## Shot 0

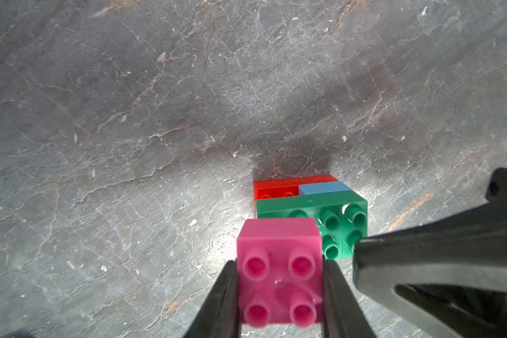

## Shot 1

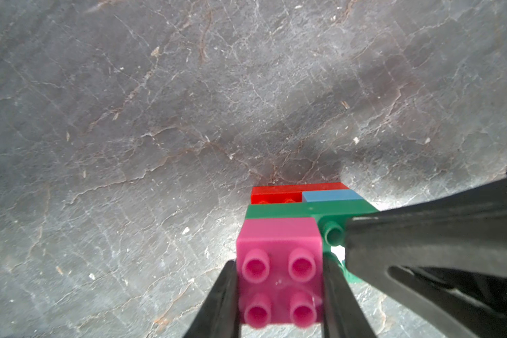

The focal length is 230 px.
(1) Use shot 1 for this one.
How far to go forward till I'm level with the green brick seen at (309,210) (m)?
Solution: I'd say 0.024 metres.
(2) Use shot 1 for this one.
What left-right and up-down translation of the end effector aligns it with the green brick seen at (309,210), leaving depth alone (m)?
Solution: Shift 0.015 metres right and 0.014 metres up.
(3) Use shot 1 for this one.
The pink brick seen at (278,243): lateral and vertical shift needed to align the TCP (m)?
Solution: Approximately 0.000 metres right and 0.023 metres up.
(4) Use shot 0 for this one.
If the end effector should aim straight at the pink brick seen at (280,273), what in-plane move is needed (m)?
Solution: I'd say 0.001 metres right and 0.014 metres up.
